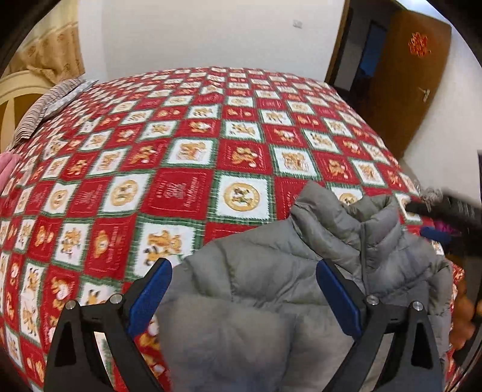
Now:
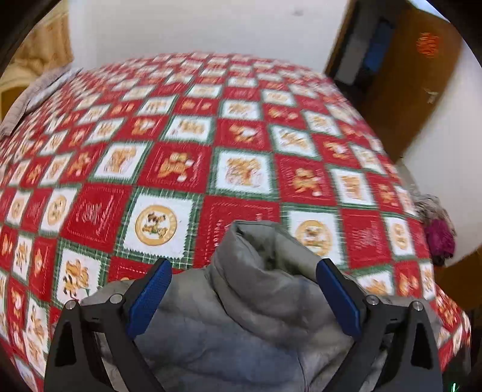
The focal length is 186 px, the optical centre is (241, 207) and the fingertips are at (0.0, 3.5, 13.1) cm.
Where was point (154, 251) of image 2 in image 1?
[245, 215]
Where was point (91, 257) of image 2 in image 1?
[182, 226]
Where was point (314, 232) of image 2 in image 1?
[350, 200]
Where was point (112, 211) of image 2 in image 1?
[199, 187]
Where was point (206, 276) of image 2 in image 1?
[294, 224]
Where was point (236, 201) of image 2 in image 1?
[296, 180]
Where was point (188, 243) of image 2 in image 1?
[271, 208]
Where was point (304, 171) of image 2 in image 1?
[334, 162]
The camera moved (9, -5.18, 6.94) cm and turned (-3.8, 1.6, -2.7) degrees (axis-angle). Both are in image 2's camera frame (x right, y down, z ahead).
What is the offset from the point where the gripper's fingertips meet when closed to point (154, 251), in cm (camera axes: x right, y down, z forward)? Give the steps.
Match in image 1: (245, 215)
Lens distortion: too large to triangulate
Depth ~ 17.4 cm
Right of the camera ~ -9.1 cm
Down from the camera ~ 4.7 cm
Offset = (right, down, depth) - fingertips = (-9.1, 4.7, 17.4) - (0.0, 3.5, 13.1) = (-9.1, 1.2, 4.3) cm
If I closed now, would that point be between the fingertips? no
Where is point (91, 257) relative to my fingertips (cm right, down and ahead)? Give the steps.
Match in image 1: (182, 226)
Lens distortion: too large to triangulate
Depth ~ 15.3 cm
Right of the camera ~ -17.1 cm
Down from the camera ~ 5.8 cm
Offset = (right, down, depth) - fingertips = (-17.1, 5.8, 15.3) - (0.0, 3.5, 13.1) = (-17.1, 2.3, 2.2) cm
If I closed now, would that point be between the fingertips? no
